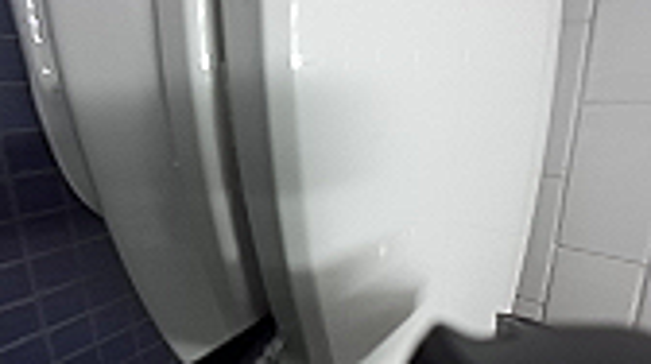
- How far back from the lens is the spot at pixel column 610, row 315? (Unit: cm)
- 37.9cm
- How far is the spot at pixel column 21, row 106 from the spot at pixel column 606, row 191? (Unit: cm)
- 64.6cm
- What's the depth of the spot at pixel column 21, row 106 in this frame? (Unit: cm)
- 38.9cm
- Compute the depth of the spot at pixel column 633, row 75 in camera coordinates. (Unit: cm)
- 33.8cm
